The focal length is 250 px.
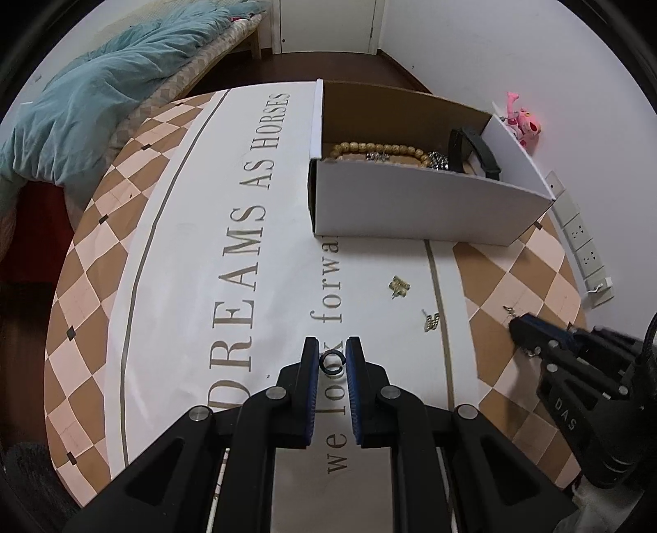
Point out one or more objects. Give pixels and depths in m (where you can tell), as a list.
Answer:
- teal duvet (82, 103)
- round table (95, 263)
- small black ring (331, 362)
- wooden bead bracelet (380, 149)
- black band (478, 154)
- open white cardboard box (419, 201): 0.144 m

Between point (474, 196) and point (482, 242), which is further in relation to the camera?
point (482, 242)

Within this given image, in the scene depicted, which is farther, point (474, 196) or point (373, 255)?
point (373, 255)

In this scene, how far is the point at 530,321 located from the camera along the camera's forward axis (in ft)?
0.459

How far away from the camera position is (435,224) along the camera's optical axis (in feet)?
0.548

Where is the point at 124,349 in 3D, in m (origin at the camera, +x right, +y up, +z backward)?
(-0.150, -0.052, -0.133)

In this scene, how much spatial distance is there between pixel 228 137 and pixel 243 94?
0.130 meters

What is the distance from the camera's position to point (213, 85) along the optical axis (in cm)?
118.5

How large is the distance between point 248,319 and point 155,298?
0.077m

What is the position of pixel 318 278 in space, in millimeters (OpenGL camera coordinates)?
(-8, 0, -167)

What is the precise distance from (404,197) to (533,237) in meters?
0.181

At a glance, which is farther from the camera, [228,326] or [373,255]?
[373,255]

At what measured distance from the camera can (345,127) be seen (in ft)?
0.688

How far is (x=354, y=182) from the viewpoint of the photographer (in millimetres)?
130

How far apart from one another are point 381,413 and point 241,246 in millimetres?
146

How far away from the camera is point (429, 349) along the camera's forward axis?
15.1 cm

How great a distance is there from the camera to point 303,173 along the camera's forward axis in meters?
0.208

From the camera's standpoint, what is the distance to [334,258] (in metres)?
0.174
